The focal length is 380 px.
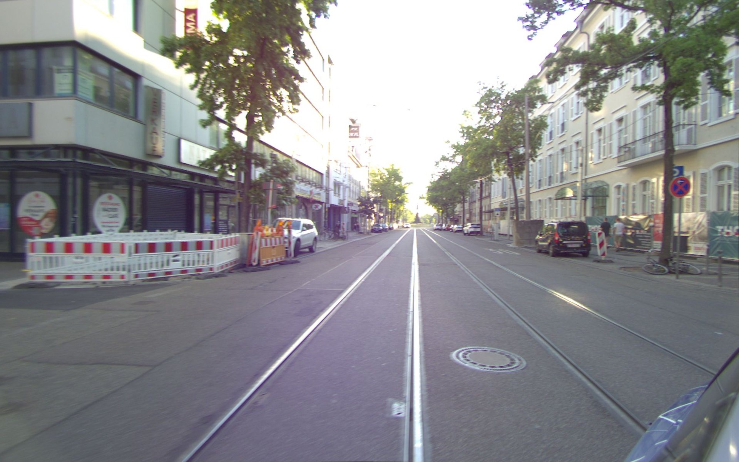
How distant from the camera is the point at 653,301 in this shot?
7409 millimetres

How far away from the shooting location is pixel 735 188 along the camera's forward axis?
50.4 feet

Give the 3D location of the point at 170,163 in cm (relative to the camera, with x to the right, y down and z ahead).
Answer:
(-818, -258, 1611)

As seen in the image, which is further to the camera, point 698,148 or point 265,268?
point 698,148

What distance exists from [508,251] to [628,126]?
11.1 meters

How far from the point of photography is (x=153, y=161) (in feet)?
49.6

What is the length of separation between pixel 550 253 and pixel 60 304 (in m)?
20.1

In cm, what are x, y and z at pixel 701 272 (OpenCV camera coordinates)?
(1037, 136, 1177)

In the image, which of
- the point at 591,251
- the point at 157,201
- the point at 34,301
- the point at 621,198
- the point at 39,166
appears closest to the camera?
the point at 34,301

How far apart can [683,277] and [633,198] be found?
13.7 metres

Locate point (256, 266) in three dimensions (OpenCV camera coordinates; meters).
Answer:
(-3.52, 1.23, 12.40)

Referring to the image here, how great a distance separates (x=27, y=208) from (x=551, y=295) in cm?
1560

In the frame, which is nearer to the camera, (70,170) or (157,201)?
(70,170)

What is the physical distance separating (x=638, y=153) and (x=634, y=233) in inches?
179

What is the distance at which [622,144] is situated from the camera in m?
22.2

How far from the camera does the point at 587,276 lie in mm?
10884

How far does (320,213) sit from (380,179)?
84.9 ft

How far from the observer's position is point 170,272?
10035 millimetres

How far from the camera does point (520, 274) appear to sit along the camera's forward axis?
11344mm

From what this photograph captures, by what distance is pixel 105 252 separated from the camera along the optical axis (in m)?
9.19

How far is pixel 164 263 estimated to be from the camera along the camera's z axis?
12.8m

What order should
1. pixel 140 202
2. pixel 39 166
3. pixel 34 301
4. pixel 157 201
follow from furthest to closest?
1. pixel 157 201
2. pixel 140 202
3. pixel 39 166
4. pixel 34 301

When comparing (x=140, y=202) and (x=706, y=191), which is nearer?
(x=140, y=202)
